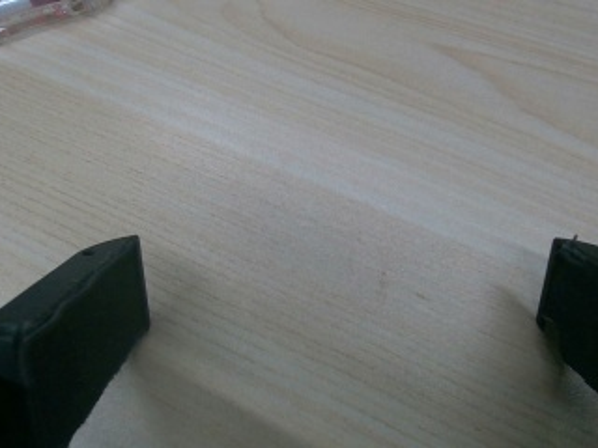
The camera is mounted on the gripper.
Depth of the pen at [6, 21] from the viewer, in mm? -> The depth is 140 mm.
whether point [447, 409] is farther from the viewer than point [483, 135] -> no
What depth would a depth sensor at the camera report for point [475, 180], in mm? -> I'd say 115 mm.
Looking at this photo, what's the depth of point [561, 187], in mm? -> It's about 114 mm away.
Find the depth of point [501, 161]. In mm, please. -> Point [501, 161] sits about 118 mm away.
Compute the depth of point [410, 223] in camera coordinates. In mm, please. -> Looks like 109 mm.
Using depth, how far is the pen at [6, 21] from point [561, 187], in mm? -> Straight line: 187 mm.
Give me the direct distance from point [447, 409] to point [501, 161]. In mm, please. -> Roughly 71 mm.
